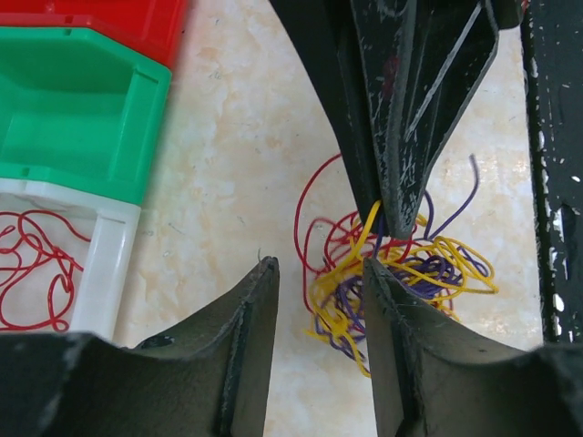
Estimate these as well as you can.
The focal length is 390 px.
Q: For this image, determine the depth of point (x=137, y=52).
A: around 32.9 cm
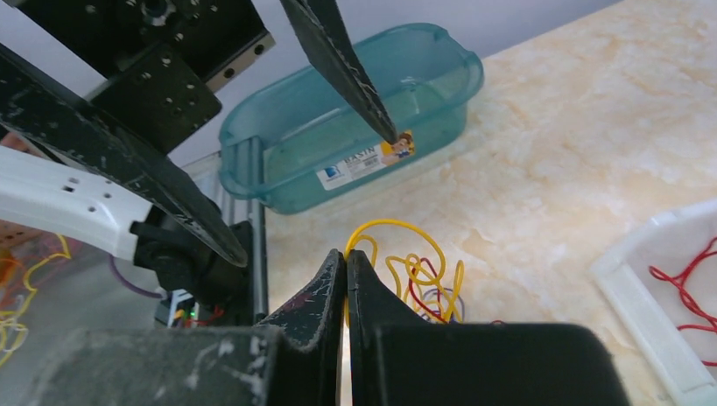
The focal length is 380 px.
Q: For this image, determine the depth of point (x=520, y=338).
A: around 3.3 cm
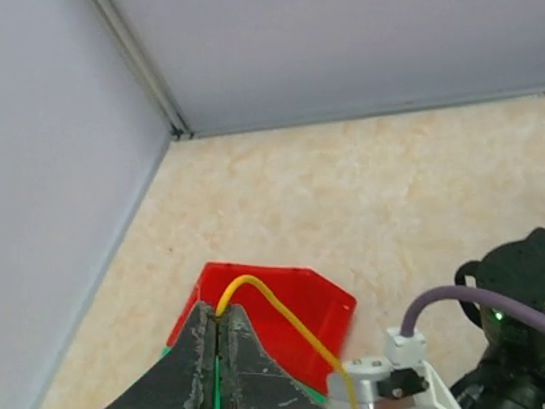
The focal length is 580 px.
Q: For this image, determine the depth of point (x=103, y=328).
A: around 80.0 cm
